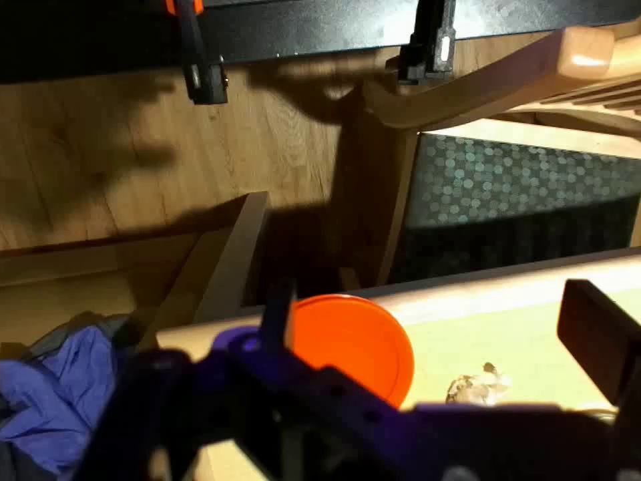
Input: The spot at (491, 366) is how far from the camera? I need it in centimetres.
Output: about 49.8 cm
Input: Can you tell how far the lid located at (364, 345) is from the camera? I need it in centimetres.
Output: about 46.7 cm
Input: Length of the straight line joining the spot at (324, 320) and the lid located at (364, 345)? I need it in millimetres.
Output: about 47 mm
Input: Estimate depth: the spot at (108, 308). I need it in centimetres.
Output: about 78.2 cm
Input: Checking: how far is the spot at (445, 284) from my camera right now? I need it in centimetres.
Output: about 48.7 cm
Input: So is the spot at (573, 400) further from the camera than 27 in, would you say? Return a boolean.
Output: false
